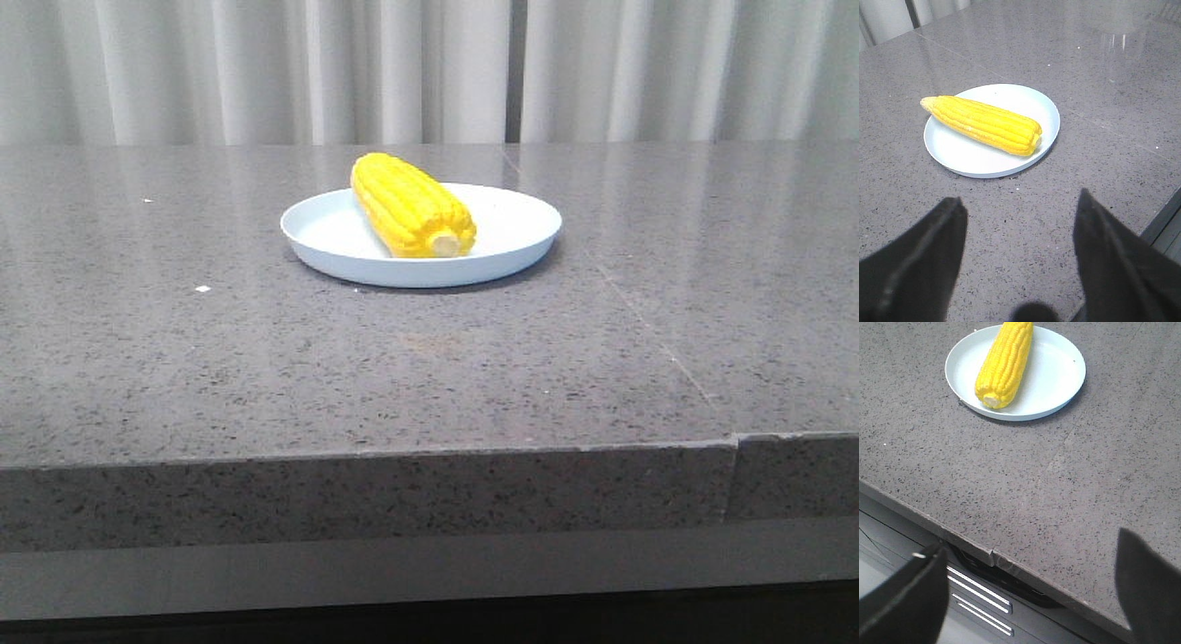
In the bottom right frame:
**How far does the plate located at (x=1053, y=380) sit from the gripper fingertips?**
37.3 centimetres

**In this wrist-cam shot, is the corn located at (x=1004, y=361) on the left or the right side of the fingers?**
Left

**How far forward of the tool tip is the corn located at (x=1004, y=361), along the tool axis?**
32.1 centimetres

